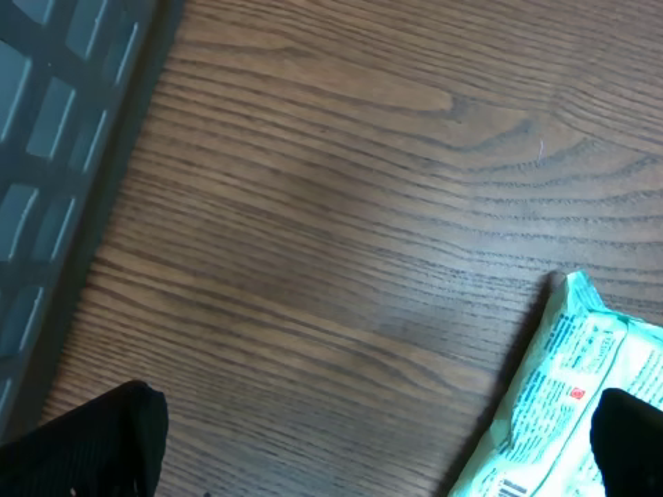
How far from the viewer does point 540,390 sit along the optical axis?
0.18m

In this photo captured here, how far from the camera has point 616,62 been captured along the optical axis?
20.6 centimetres

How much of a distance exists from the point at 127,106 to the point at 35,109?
2.41 inches

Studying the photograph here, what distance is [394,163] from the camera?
0.22m

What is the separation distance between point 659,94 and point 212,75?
220mm

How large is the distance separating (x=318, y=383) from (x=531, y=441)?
0.10 meters

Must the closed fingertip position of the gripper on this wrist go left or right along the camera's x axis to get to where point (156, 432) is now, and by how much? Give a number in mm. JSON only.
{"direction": "left", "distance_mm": 46}

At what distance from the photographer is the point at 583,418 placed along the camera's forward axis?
0.17 meters

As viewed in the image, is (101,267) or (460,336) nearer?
(460,336)

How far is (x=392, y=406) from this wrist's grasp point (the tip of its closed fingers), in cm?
12.3

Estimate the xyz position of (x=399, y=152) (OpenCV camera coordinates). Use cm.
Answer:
(3.4, -4.6, 21.6)

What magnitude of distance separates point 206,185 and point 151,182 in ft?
0.09

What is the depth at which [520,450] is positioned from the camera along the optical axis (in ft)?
0.59

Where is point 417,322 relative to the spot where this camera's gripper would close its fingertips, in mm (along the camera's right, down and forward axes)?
(33, 1, 115)

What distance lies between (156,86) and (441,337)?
18.6 centimetres

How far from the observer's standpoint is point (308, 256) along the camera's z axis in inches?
8.56

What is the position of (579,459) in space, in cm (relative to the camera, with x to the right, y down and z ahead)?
(10.4, 8.8, 17.7)

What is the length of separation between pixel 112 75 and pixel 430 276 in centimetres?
15.7

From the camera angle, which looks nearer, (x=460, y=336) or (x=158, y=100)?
(x=460, y=336)

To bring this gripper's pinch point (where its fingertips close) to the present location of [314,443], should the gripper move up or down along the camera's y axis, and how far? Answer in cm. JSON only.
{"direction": "down", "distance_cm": 5.8}

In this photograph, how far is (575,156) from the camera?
0.21m

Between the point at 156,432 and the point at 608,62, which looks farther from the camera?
the point at 608,62

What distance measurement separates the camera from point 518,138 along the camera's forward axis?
209 millimetres

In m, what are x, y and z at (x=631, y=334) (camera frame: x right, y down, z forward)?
(0.121, 0.035, 0.169)

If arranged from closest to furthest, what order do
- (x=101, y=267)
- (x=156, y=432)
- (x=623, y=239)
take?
1. (x=156, y=432)
2. (x=623, y=239)
3. (x=101, y=267)

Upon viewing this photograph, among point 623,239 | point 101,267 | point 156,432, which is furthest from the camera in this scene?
point 101,267

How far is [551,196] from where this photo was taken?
20.6 centimetres
